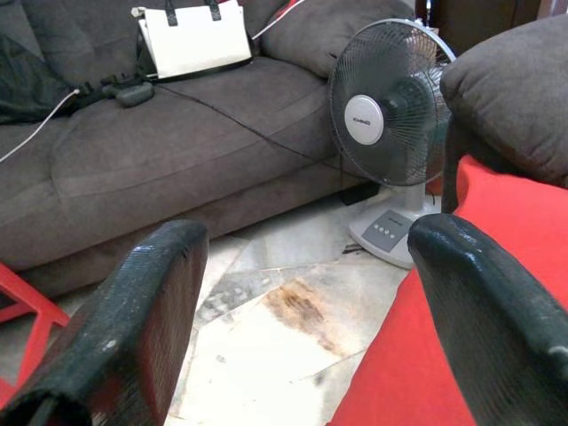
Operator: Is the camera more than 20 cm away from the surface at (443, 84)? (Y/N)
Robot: Y
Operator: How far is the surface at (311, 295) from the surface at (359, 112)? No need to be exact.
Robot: 44 cm
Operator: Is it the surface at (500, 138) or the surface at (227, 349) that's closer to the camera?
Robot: The surface at (500, 138)
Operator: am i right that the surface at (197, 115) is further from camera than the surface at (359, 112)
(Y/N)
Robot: Y
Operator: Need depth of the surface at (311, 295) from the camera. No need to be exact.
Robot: 87 cm
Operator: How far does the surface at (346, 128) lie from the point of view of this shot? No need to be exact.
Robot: 76 cm
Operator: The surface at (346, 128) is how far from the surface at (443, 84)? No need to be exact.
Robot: 28 cm
